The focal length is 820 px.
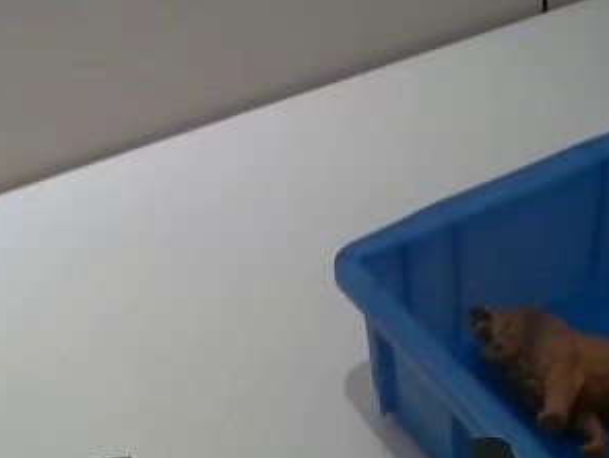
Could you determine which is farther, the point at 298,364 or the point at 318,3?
the point at 318,3

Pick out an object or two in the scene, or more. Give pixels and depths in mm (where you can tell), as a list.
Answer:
- box wall (389, 341)
- lion (605, 372): 296 mm

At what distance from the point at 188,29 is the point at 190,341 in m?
0.214

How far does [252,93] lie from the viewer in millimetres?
536

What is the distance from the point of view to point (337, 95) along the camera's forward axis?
54.6 cm

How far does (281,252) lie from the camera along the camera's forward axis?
1.361 ft

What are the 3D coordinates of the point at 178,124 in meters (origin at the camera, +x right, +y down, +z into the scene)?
(-0.082, -0.067, 0.520)

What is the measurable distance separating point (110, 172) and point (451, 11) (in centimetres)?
26.8

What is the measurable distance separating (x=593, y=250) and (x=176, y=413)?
0.185 m

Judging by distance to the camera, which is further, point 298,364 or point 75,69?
point 75,69

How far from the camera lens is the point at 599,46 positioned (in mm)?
562

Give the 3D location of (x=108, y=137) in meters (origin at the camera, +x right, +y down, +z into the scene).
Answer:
(-0.123, -0.057, 0.501)

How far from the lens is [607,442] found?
29.6 cm

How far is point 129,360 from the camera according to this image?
1.191ft

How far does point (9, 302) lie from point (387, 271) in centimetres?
20.8

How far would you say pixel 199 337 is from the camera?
1.216 feet

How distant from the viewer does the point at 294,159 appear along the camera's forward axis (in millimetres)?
486

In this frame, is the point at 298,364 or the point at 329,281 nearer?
the point at 298,364
